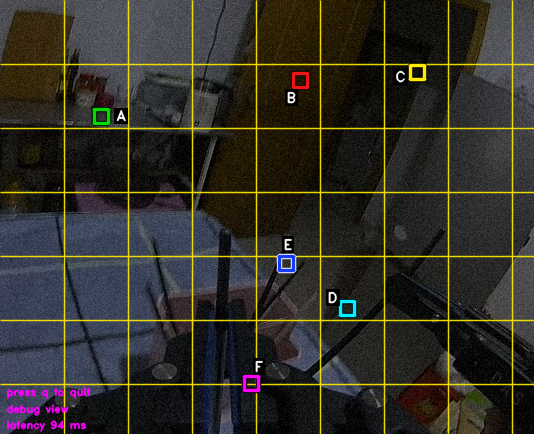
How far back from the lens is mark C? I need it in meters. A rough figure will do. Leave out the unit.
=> 2.6
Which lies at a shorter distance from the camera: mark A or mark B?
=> mark A
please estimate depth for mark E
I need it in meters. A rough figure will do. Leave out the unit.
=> 2.0
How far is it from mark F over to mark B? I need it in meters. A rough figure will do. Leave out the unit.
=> 1.8
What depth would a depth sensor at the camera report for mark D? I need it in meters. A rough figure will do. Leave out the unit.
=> 1.3
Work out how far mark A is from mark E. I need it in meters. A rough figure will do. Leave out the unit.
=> 1.4
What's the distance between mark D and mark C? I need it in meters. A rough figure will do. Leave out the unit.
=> 2.5
